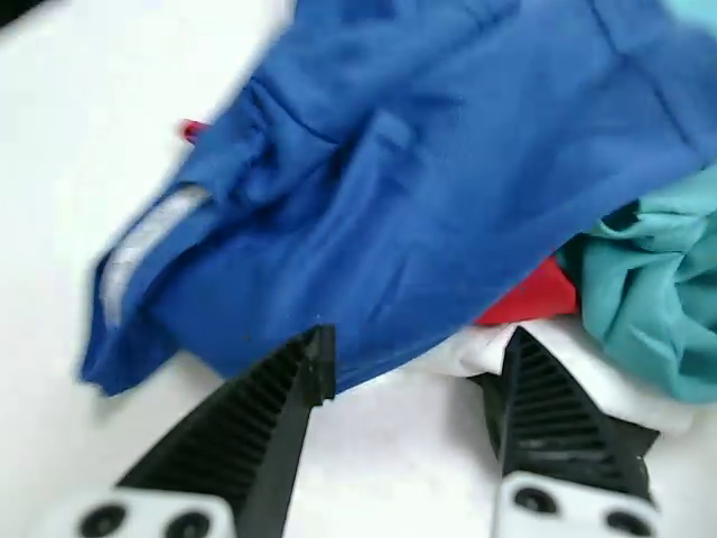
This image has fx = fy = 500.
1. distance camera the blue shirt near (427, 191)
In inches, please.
Around 7.0 in.
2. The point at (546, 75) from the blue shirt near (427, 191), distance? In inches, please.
Around 2.3 in.
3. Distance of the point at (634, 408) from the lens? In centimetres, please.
Around 21.3 cm.
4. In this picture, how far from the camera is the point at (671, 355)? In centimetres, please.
Around 18.5 cm.
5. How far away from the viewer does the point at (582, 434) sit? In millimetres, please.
Around 90 mm.
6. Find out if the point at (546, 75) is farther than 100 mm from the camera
Yes.
